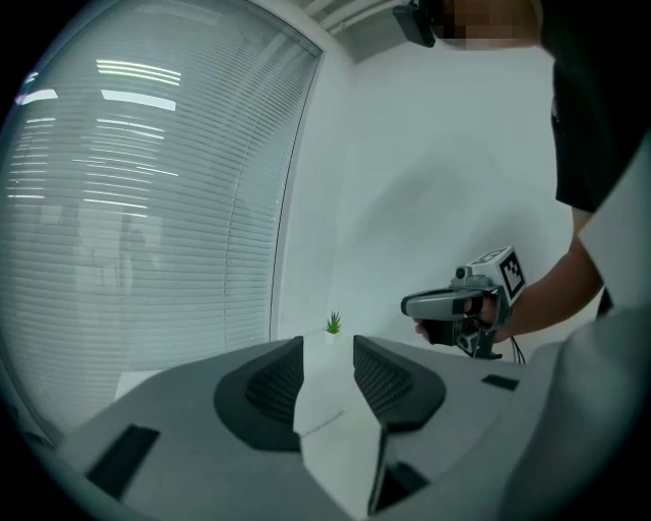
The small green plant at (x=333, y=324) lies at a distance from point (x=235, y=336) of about 38.0 centimeters.
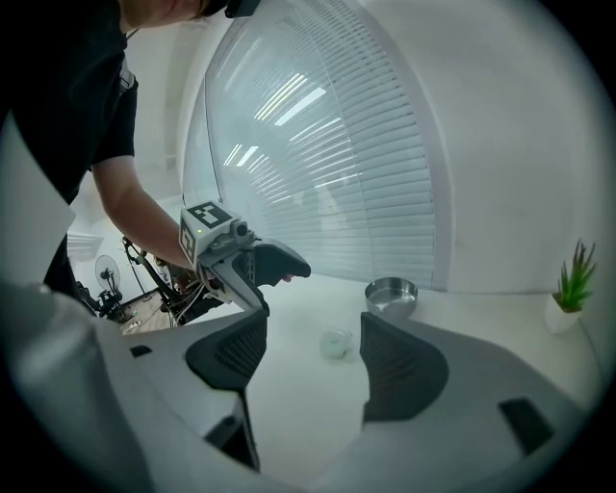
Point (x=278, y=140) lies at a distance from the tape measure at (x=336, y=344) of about 56.7 centimeters.
